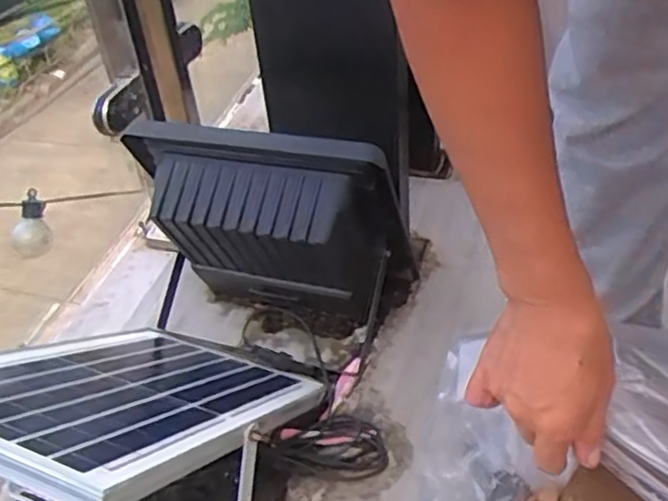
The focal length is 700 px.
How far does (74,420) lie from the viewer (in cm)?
50.1

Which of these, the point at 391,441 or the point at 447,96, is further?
the point at 391,441

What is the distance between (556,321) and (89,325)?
1.959 ft

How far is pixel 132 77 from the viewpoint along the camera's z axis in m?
0.77

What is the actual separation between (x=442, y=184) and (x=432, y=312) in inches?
8.41

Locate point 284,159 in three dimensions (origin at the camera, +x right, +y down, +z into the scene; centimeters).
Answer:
(-4.8, -8.9, 68.5)

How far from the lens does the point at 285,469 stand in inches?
25.88

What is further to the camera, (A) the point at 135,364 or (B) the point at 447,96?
(A) the point at 135,364

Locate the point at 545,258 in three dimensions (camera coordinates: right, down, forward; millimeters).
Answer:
(114, 4, 379)

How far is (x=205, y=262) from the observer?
2.529 feet

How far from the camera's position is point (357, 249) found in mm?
683

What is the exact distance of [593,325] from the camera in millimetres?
383

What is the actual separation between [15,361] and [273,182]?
0.905 ft

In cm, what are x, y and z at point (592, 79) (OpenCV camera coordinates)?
(16.8, -11.1, 45.6)

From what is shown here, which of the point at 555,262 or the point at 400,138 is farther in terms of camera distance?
the point at 400,138

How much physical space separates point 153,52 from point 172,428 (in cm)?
43.4

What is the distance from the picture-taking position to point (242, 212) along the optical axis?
0.68m

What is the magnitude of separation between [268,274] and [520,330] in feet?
1.32

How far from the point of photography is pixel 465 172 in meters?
0.38

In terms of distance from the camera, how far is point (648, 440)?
408 millimetres

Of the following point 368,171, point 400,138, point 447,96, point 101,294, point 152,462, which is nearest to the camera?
point 447,96

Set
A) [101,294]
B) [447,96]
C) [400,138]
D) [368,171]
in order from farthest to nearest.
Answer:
[101,294]
[400,138]
[368,171]
[447,96]

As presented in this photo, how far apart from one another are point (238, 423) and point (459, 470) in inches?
6.92
